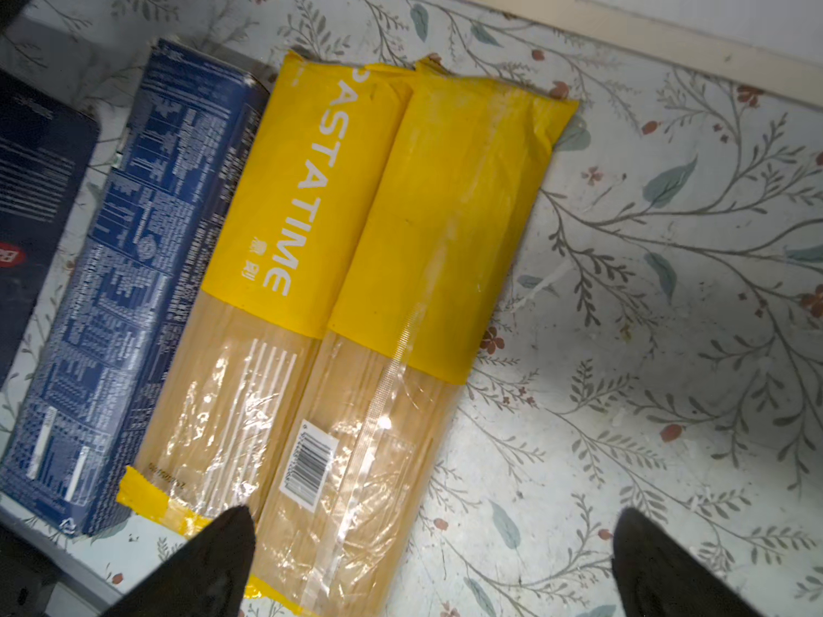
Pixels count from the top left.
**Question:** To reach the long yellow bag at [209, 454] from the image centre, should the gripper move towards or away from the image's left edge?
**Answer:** towards

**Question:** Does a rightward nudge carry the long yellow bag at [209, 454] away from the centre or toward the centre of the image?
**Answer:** toward the centre

